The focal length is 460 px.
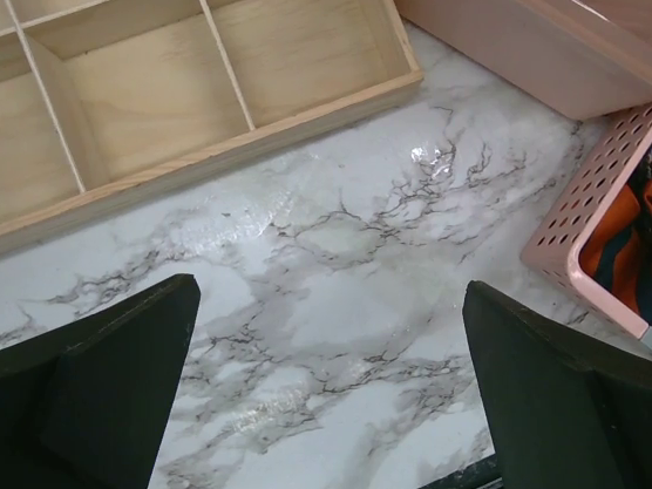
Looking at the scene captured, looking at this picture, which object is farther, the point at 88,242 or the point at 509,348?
the point at 88,242

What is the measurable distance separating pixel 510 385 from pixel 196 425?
0.279 m

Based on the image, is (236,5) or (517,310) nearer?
(517,310)

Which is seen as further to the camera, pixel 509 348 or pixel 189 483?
pixel 189 483

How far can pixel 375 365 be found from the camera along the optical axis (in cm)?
33.6

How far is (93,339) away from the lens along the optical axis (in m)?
0.095

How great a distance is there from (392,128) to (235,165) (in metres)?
0.118

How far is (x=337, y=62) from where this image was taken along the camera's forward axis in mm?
332

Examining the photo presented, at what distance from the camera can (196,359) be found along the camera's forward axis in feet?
1.087

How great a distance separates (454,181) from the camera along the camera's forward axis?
1.111ft

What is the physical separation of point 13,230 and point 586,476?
315 mm

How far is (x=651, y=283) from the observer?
0.875 feet

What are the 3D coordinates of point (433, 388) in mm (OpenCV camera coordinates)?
(79, 106, 337)

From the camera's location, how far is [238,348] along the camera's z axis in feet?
1.090

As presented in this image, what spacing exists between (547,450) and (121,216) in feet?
1.025

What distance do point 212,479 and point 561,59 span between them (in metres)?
0.360

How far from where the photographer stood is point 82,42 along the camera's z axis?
31.5 cm

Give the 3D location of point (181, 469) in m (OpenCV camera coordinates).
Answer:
(-0.102, 0.159, 0.330)

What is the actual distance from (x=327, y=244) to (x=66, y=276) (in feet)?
0.607

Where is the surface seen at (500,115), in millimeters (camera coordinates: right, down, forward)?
(132, -98, 340)

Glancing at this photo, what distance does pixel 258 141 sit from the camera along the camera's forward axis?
0.958 feet
